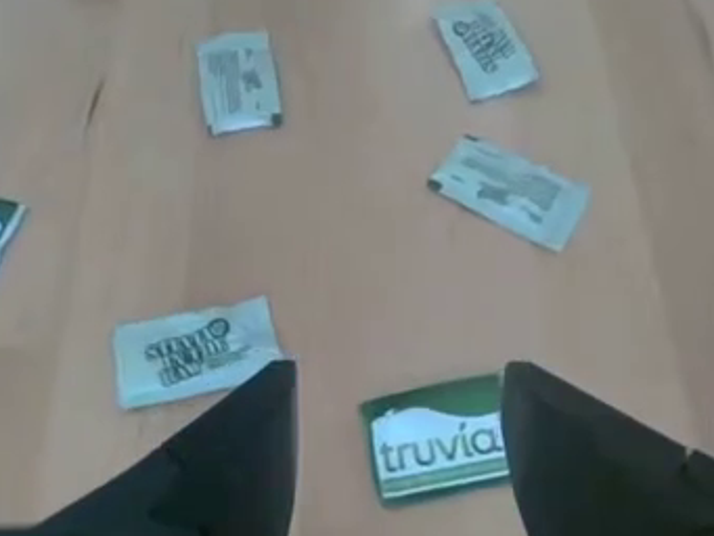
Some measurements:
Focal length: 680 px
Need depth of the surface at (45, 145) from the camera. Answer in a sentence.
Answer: Seen from the camera, the surface at (45, 145) lies at a depth of 30.7 cm.
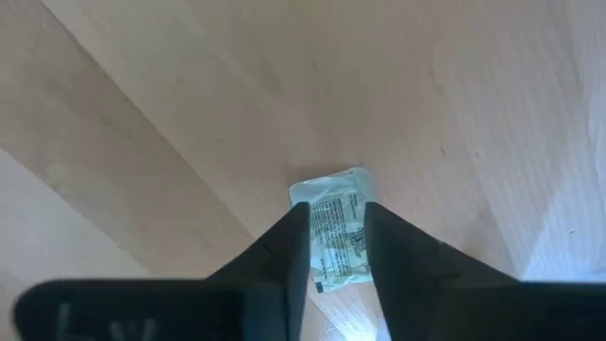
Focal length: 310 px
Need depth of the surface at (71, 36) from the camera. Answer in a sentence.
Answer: Seen from the camera, the surface at (71, 36) lies at a depth of 9.6 cm.
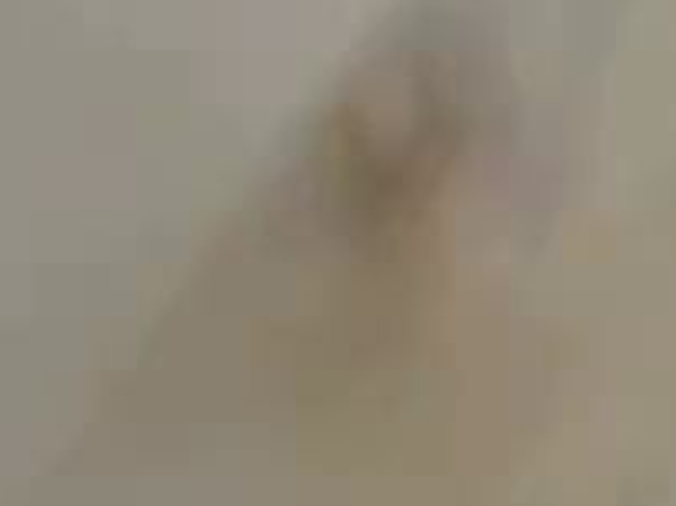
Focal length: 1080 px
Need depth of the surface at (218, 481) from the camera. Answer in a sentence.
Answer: Seen from the camera, the surface at (218, 481) lies at a depth of 21.0 cm.
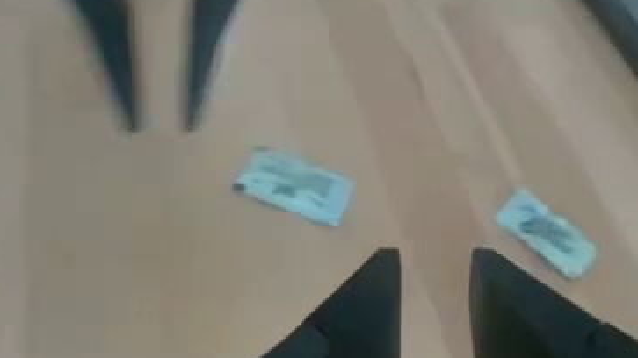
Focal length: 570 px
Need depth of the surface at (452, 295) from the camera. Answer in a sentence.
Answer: Seen from the camera, the surface at (452, 295) lies at a depth of 30.1 cm.
